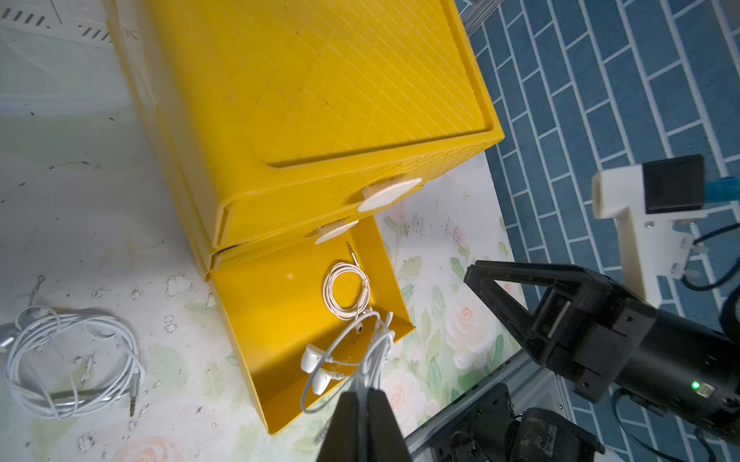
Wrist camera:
how far the coiled earphones @ (345, 289) from the loose earphones @ (72, 360)
Use inches. No need to be exact. Don't use digits. ten inches
Estimate depth: the coiled earphones @ (345, 289). Use inches. No need to be exact. Don't use digits. thirteen inches
Find which of the open drawer @ (276, 305) and the hanging earphones @ (378, 343) lies farther from the camera. the open drawer
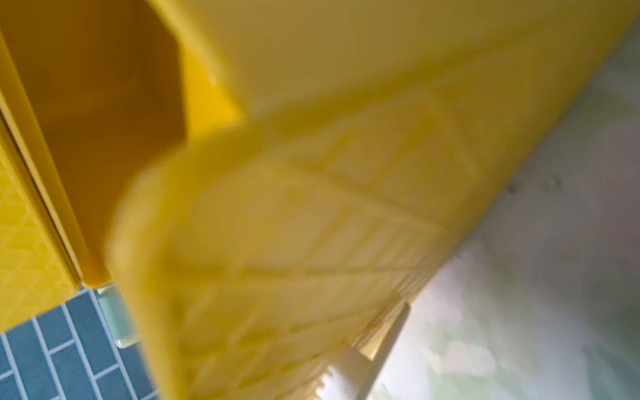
how far the spot at pixel (549, 354) from the spot at pixel (64, 329)
Use inches. No need to be exact. Don't use digits. thirty inches
Estimate depth: the spot at pixel (102, 367). Use inches. No need to be exact. Don't use digits. twenty-seven inches
Find which of the spot at pixel (549, 354) and the spot at pixel (72, 323) lies farther from the camera. the spot at pixel (72, 323)
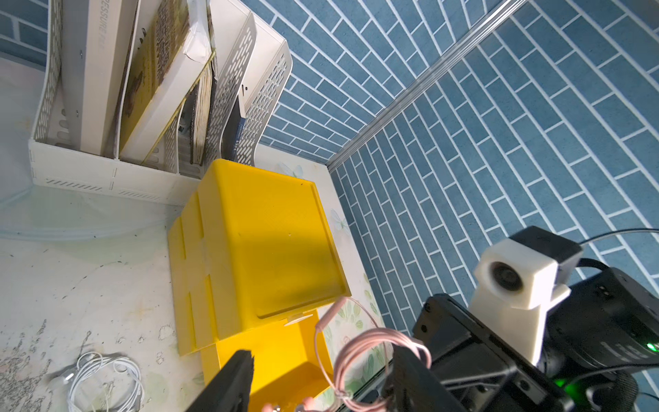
how far the spot at pixel (467, 365) from the yellow drawer cabinet @ (267, 242)
Use inches. No need to be exact. Don't use digits. nine inches
Estimate depth: the yellow drawer cabinet @ (267, 242). Use inches. No need to be exact. Don't use digits. twelve inches
Find which of the spot at pixel (451, 221) and the spot at pixel (368, 237) lies farther from the camera. the spot at pixel (368, 237)
